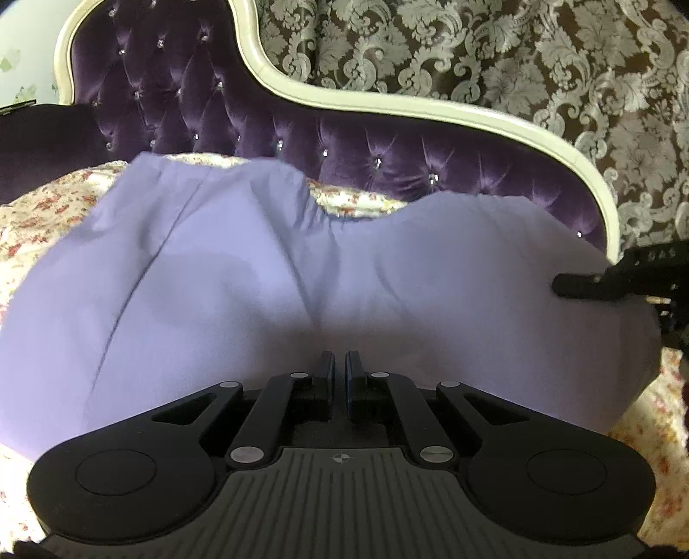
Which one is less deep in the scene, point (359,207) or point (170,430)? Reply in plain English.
Point (170,430) is nearer the lens.
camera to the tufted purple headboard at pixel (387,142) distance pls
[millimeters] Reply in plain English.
Maybe 482 mm.
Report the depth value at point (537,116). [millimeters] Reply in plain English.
I'd say 413 mm.
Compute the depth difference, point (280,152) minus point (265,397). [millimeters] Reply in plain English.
Point (280,152) is 467 mm farther back.
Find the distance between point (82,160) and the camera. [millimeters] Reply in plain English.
It's about 454 mm away.
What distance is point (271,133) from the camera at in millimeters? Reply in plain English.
540 mm from the camera.
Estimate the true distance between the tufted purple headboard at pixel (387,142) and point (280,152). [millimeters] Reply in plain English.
They're about 200 mm apart.
